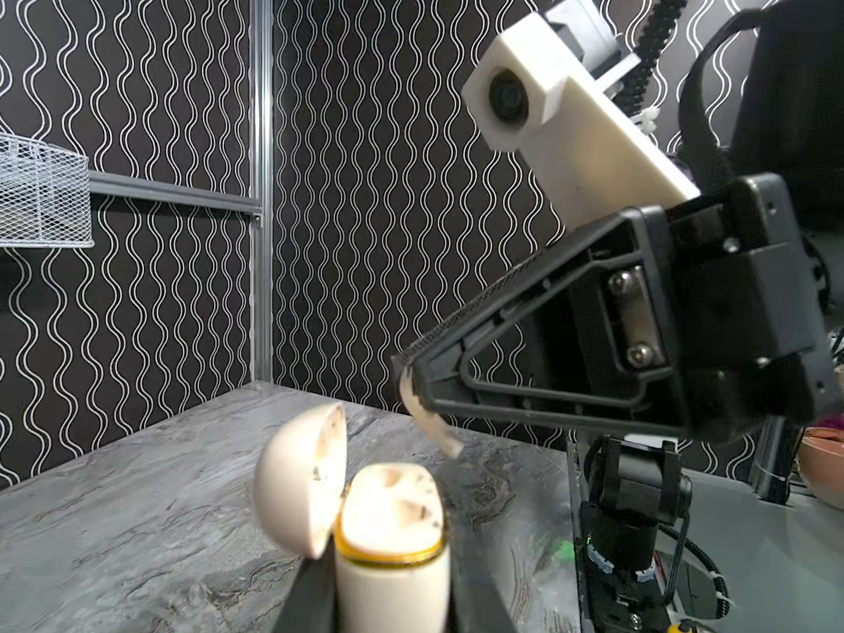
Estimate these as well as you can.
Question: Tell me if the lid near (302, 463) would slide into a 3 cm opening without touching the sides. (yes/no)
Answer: Yes

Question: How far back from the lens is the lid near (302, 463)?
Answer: 7.8 cm

